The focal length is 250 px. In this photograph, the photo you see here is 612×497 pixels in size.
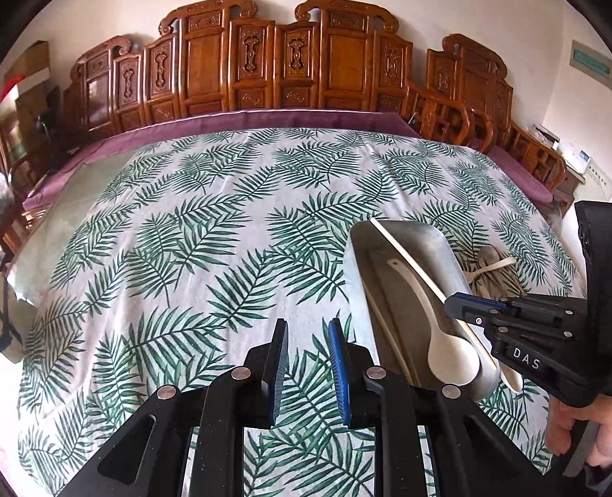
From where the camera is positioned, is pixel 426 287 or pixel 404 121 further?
pixel 404 121

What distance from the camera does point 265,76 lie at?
0.977 meters

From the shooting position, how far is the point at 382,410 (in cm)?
5.9

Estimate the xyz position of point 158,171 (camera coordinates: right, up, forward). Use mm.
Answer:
(-312, 169, 442)

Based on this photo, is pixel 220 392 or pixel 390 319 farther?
pixel 390 319

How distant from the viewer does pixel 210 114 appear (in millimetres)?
1016

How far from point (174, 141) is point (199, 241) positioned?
16.24 inches

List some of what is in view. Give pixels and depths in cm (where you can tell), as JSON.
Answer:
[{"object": "held chopstick", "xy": [409, 257]}, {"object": "spoon", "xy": [441, 336], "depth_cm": 21.7}, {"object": "tray", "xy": [355, 265], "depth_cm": 22.7}]

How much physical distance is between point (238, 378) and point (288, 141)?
0.536 metres

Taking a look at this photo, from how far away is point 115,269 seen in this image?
26.9 cm

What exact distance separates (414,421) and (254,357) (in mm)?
63

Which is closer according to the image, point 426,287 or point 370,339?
point 370,339

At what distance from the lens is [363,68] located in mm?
973

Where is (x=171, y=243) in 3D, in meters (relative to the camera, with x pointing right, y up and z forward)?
(-0.185, 0.009, 0.306)

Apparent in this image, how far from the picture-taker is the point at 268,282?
0.273 meters

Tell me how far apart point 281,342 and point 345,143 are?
0.535 meters

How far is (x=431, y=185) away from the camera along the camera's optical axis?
1.449 ft

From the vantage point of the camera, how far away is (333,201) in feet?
1.241
